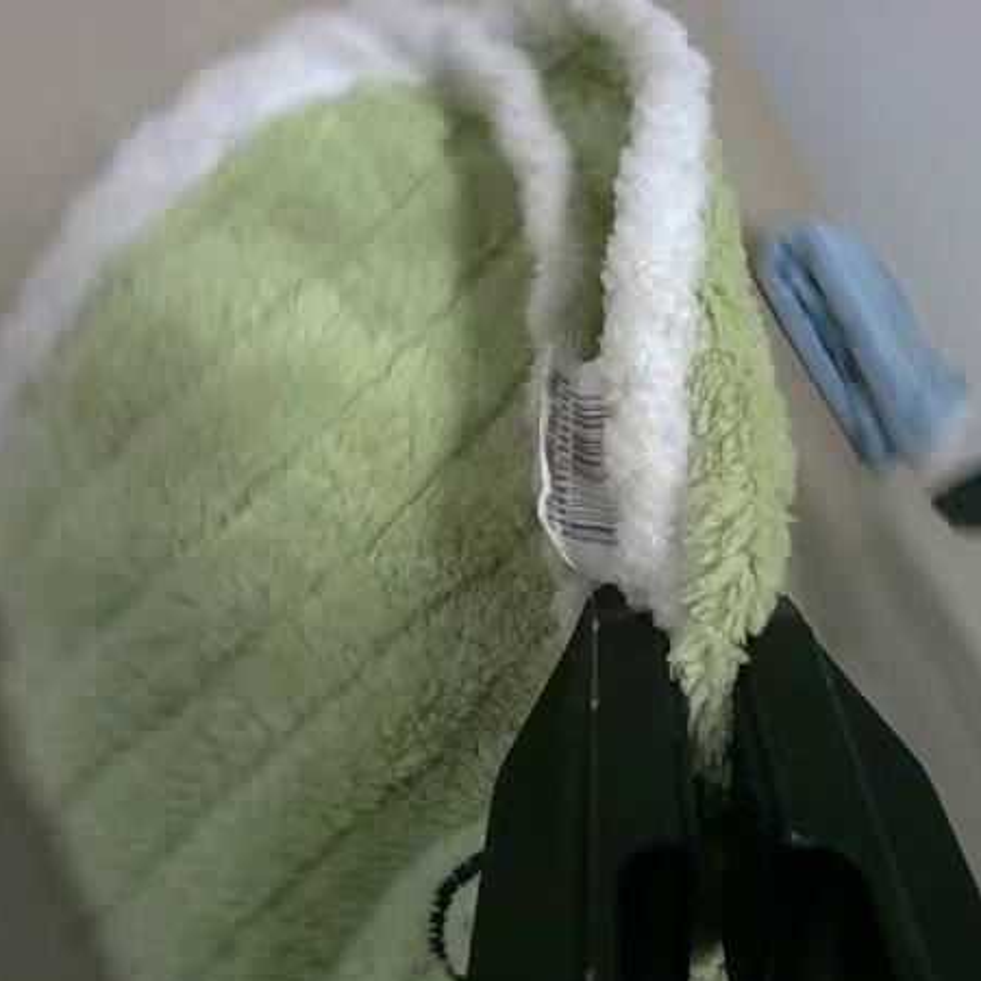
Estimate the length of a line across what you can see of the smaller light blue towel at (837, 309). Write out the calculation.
Real span ≈ 15.2 cm
Opposite edges: (785, 230), (931, 449)
Span in the image = sqrt((931 - 785)^2 + (449 - 230)^2) = 263 px
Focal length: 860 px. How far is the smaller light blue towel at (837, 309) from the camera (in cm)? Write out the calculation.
Distance = focal length * real span / span in the image = 860 * 15.2 / 263 = 49.7 cm
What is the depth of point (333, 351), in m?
0.113
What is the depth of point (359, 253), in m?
0.120
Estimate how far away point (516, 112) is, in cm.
12.2
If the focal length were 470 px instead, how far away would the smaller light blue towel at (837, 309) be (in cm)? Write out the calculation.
Distance = focal length * real span / span in the image = 470 * 15.2 / 263 = 27.2 cm
